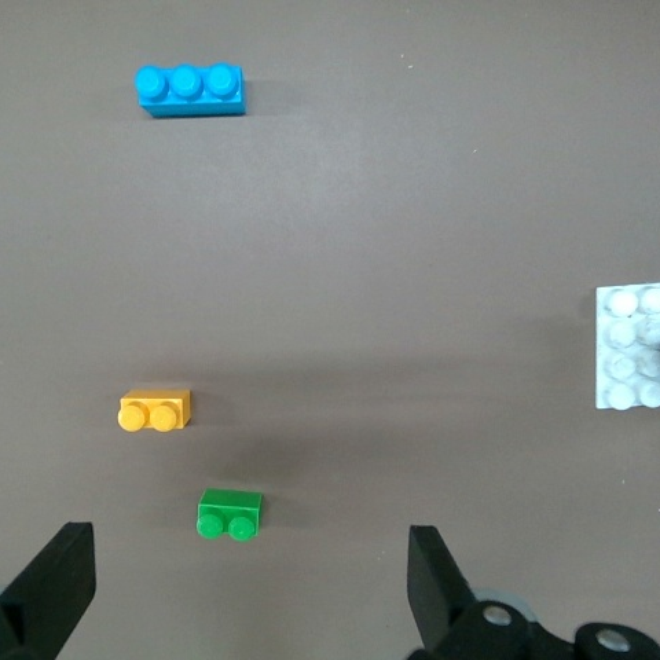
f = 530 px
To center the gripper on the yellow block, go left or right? Left.
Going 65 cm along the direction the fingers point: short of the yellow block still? No.
